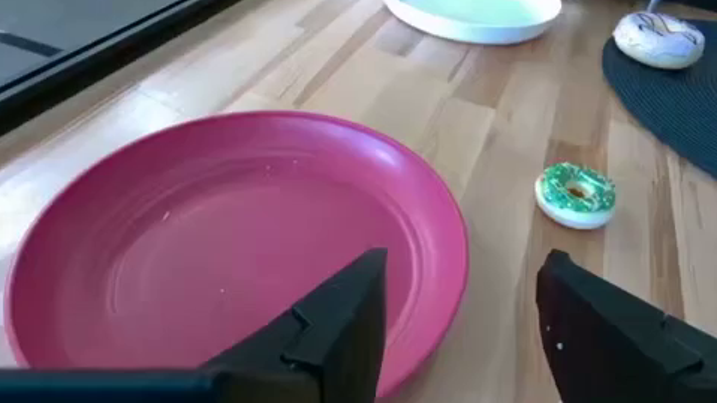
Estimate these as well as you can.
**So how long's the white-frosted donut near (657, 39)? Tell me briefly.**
81 mm.

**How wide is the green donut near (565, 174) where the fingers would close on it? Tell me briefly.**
44 mm

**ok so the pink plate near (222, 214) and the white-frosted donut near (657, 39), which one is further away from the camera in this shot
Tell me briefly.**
The white-frosted donut is farther.

